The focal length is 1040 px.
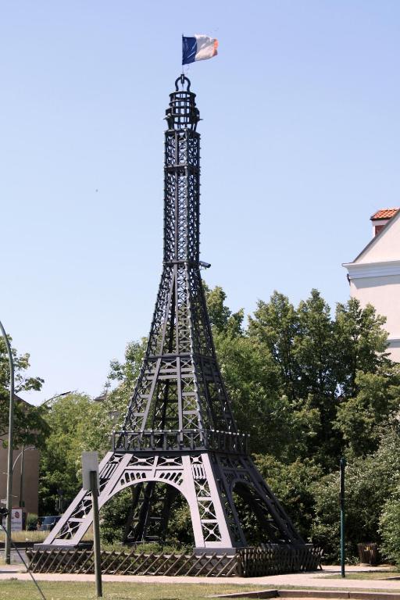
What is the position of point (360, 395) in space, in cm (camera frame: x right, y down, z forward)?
(808, 482, 5241)

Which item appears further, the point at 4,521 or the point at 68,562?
the point at 4,521

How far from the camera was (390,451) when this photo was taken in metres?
42.8

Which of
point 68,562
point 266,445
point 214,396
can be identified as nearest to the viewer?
point 68,562

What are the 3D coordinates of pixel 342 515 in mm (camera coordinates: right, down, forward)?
(4355, 6574, 31812)

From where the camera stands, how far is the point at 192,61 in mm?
42250

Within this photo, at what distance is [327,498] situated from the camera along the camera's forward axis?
42750mm

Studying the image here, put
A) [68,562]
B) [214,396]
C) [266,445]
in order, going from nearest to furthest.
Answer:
1. [68,562]
2. [214,396]
3. [266,445]

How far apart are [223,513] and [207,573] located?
7.68 ft

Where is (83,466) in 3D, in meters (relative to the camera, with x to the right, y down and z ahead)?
(-2.27, 3.24, 20.25)

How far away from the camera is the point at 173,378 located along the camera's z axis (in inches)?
1495

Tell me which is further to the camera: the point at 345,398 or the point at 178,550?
the point at 345,398

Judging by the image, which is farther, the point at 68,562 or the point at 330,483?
the point at 330,483

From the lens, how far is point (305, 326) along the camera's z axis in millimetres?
58625

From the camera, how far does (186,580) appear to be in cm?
2952

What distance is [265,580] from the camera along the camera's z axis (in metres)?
29.7

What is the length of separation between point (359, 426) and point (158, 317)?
54.0 ft

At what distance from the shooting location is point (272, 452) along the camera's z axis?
54156 millimetres

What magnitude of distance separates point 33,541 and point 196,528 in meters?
23.7

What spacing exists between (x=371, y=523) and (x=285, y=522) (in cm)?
541

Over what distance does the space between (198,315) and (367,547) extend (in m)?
11.1

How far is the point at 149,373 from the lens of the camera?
38969mm

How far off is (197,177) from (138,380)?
8.19 meters
